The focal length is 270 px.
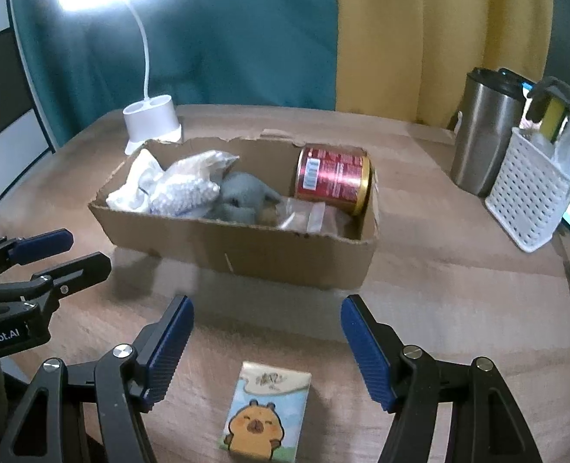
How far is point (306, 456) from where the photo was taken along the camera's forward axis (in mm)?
130

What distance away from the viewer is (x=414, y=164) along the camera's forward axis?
354 mm

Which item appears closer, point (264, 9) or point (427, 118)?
point (264, 9)

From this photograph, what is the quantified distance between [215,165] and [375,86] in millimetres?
357

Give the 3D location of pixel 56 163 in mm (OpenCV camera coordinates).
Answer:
(-500, -152, 414)

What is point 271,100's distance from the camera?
0.503m

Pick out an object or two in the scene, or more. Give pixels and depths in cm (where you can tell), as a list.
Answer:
- low cardboard box (245, 247): 19.5 cm
- white perforated basket (530, 200)
- white bubble-wrap bag (184, 191): 21.6 cm
- clear snack bag (308, 219)
- red can (331, 178): 22.0 cm
- grey plush toy (243, 200): 23.8 cm

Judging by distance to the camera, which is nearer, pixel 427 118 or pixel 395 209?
pixel 395 209

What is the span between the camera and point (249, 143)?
0.266 m

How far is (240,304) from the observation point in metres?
0.213

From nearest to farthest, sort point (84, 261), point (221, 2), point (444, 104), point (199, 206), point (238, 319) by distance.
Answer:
point (84, 261)
point (238, 319)
point (199, 206)
point (221, 2)
point (444, 104)

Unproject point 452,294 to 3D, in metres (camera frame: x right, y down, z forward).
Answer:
(0.157, 0.058, 0.209)

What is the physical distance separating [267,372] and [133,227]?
164 mm

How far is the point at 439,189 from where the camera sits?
0.313 m

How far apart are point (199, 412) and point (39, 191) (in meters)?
0.498

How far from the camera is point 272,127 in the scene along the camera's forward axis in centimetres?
43.6

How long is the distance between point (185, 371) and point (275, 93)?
0.501 metres

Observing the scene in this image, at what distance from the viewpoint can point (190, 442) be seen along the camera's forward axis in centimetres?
13.4
